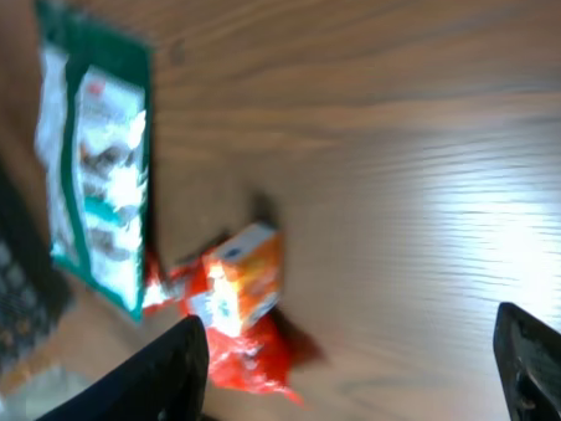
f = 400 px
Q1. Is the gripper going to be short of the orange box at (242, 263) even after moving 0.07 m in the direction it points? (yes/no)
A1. Yes.

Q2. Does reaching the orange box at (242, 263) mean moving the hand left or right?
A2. Left.

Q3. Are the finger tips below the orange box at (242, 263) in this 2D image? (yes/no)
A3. Yes.

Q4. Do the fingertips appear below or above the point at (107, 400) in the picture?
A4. Above.

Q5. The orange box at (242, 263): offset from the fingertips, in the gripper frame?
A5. Left 0.068 m; down 0.087 m; forward 0.161 m.

